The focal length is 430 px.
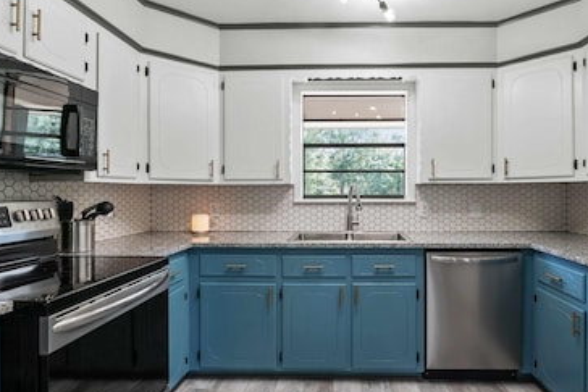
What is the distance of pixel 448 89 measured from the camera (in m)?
3.13

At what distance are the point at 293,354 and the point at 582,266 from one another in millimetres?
1814

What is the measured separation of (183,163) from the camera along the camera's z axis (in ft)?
10.4

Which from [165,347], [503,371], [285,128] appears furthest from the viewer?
[285,128]

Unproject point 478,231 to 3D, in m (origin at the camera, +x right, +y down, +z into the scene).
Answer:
(1.49, 0.28, 3.31)

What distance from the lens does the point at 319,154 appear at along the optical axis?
362 centimetres

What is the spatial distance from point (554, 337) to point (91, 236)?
2.69 meters

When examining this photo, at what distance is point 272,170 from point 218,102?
653mm

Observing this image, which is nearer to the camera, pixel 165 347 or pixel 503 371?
pixel 165 347

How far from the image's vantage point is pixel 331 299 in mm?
2846

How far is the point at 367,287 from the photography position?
9.26 ft

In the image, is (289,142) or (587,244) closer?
(587,244)

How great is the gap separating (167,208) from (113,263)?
5.21 feet

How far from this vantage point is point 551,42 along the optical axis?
9.02 ft

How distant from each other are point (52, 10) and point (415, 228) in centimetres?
272

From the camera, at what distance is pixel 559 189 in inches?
128

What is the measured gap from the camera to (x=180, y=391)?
9.19 feet

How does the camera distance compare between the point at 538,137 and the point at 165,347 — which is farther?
the point at 538,137

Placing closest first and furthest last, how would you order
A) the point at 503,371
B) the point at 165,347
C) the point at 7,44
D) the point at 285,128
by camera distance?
the point at 7,44
the point at 165,347
the point at 503,371
the point at 285,128

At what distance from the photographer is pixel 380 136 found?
140 inches

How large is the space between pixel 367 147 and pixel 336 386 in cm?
185

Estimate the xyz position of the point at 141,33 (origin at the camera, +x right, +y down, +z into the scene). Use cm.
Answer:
(-100, -109, 300)

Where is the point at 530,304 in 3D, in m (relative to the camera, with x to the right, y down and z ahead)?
(1.55, 0.70, 2.66)
